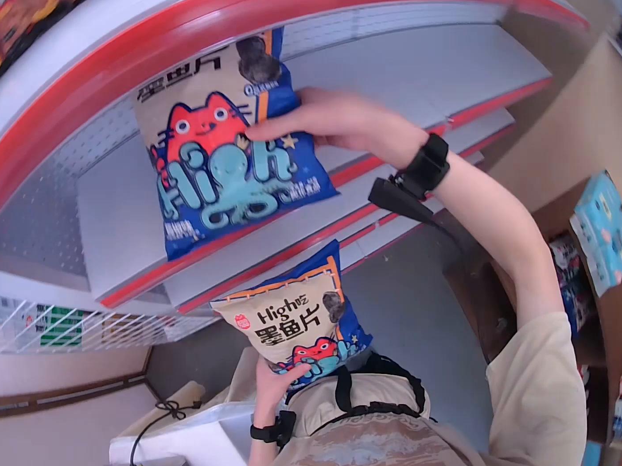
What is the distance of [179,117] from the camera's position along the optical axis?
0.212m

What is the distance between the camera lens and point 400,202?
0.278 metres

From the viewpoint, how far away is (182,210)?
250mm

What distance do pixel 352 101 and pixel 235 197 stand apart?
0.143m

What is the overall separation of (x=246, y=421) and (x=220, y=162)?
560mm

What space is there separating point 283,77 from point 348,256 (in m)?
1.160

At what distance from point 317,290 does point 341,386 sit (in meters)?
0.249

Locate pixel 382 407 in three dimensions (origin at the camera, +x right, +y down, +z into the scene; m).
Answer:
(0.139, 0.319, 0.417)

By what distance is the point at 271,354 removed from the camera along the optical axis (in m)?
0.400

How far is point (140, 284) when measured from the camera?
0.357 metres

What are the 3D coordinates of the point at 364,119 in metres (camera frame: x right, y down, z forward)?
(0.050, -0.103, 0.232)

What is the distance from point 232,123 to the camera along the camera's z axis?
236 millimetres

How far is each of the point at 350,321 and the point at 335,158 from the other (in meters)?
0.273

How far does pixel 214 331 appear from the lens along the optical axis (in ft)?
4.629

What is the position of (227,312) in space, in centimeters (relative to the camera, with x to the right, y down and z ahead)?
(-12.2, 11.8, 38.1)

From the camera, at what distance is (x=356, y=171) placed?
431mm

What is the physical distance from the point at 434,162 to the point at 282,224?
47.7 cm

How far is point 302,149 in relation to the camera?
0.870ft
